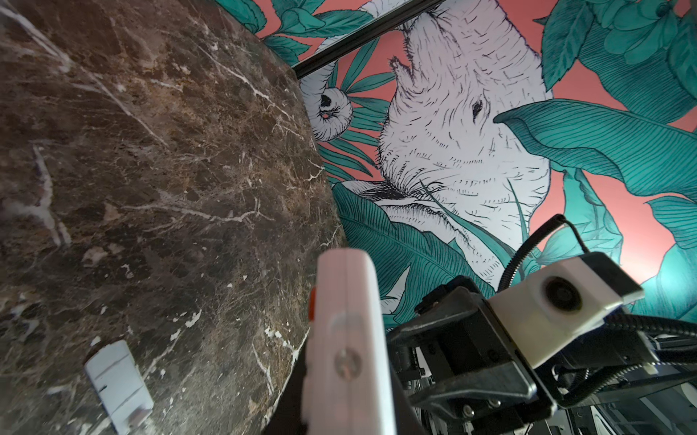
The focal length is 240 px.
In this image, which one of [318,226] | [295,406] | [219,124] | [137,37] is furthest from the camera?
[318,226]

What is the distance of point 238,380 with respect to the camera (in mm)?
281

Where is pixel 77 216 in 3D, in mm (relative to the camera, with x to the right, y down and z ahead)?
(-204, 5, 189)

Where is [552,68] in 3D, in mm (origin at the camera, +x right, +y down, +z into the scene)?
(557, -347, 641)

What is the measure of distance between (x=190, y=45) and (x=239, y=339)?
39.2 cm

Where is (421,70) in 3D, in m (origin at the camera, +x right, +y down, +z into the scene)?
(0.241, -0.392, 0.732)

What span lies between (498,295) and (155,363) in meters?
0.29

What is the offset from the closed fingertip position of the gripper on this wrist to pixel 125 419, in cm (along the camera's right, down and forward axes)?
(-16.0, 9.5, 8.7)

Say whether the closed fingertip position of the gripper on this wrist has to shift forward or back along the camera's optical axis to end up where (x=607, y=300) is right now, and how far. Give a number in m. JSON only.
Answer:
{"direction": "forward", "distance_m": 0.040}

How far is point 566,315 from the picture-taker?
5.85 inches

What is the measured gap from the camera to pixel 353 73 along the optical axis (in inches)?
31.01

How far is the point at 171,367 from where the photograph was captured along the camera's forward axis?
0.22 metres

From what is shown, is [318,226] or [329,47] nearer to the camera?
[318,226]

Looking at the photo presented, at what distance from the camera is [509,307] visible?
0.620ft

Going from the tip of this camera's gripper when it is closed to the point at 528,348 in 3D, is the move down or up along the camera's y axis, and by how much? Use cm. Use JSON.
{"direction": "down", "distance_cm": 4.4}

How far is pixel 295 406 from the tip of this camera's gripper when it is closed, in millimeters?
34

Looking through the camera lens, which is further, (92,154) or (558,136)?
(558,136)

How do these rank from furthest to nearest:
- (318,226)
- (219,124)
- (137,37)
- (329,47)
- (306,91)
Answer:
1. (306,91)
2. (329,47)
3. (318,226)
4. (219,124)
5. (137,37)

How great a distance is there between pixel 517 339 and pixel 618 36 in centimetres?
84.0

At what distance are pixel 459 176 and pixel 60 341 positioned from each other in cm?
81.0

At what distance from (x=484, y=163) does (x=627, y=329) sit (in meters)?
0.60

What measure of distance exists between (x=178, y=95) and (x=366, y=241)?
64.7 centimetres

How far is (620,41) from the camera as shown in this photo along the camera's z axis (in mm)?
597

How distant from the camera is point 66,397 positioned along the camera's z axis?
15.9cm

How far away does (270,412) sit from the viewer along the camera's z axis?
0.06 meters

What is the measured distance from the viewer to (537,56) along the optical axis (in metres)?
0.65
